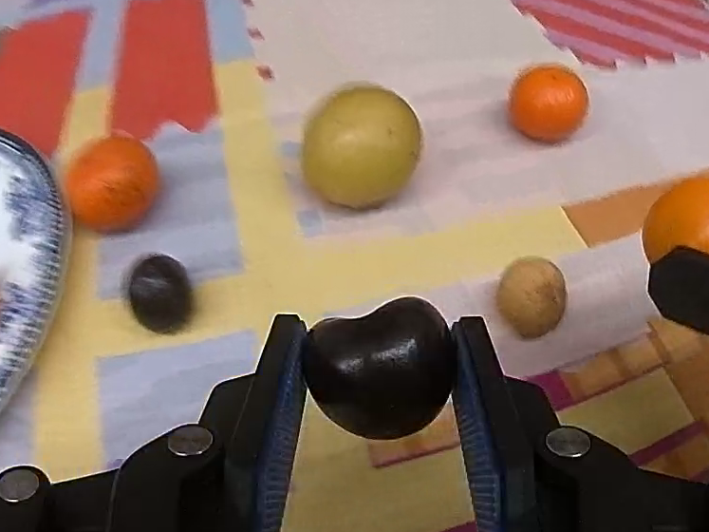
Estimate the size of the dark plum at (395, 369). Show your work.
Physical size ≈ 2.9 cm
Opposite edges: (311, 394), (456, 353)
Size in pixels = √((456 − 311)² + (394 − 353)²) = 151 px
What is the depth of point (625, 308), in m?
0.211
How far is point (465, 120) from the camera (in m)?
0.293
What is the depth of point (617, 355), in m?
0.196
